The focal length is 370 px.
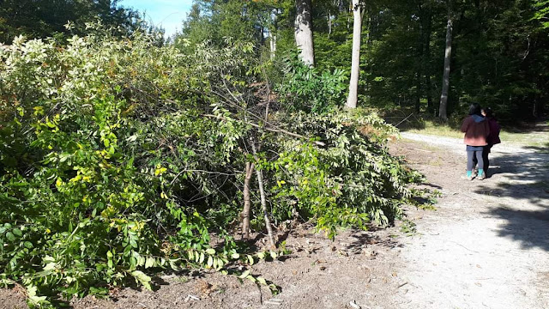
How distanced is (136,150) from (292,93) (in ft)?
8.20

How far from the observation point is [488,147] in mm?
7973

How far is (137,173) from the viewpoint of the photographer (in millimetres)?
3582

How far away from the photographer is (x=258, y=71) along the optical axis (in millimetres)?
5605

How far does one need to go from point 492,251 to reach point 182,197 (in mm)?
3722

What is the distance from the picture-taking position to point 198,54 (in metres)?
5.78

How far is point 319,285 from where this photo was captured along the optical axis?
3527 mm

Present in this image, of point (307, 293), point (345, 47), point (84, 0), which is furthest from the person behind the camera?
point (84, 0)

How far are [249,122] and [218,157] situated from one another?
57cm

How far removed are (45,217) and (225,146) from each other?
2.06m

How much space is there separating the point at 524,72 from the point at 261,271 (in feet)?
72.3

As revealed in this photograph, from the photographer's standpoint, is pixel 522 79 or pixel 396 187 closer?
pixel 396 187

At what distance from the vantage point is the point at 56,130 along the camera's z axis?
3.06 meters

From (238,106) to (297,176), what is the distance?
1.42 m

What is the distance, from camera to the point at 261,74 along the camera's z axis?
583 centimetres

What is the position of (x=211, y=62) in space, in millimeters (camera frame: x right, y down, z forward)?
(-953, -1394, 5668)

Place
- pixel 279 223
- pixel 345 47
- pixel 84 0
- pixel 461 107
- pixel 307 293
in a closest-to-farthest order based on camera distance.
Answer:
pixel 307 293, pixel 279 223, pixel 461 107, pixel 345 47, pixel 84 0

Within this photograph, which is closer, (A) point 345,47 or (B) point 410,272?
(B) point 410,272

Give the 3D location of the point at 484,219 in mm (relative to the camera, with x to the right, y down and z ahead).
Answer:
(3027, 935, 5410)

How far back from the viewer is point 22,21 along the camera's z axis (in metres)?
29.2

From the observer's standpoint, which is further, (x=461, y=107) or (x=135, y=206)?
(x=461, y=107)

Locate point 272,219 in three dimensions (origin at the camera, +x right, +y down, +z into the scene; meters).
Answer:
(-0.03, 0.85, 4.93)

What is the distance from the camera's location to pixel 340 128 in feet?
17.8
